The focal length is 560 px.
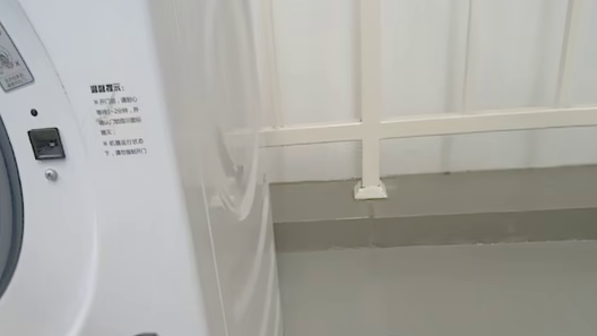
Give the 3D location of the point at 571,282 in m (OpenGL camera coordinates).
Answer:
(0.474, -0.199, -0.974)

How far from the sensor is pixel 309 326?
89.9cm

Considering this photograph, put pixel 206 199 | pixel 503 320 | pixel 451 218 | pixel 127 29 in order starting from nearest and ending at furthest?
pixel 127 29 < pixel 206 199 < pixel 503 320 < pixel 451 218

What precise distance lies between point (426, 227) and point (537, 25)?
0.43m

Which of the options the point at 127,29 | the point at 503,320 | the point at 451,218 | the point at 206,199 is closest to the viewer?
the point at 127,29

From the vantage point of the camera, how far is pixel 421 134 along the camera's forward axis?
3.708 ft

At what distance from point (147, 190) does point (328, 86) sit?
82.1cm

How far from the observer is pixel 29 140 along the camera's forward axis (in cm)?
37.2

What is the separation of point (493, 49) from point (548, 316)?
53.0cm

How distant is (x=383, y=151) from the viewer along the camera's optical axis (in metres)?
1.26

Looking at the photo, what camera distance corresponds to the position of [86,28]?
332mm

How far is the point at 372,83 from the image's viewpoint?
1105 millimetres

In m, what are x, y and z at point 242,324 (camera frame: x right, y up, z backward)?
(-0.053, -0.151, -0.521)

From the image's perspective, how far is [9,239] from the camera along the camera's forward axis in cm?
40.0

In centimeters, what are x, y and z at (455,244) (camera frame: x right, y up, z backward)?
(31.5, -15.7, -113.0)

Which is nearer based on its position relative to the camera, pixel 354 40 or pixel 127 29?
pixel 127 29

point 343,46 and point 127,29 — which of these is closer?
point 127,29

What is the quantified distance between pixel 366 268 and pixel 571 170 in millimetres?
544

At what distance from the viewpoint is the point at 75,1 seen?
0.33 m

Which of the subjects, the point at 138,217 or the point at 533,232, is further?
the point at 533,232

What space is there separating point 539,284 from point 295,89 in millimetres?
585

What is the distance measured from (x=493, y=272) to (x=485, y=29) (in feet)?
1.51

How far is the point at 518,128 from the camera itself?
1144mm
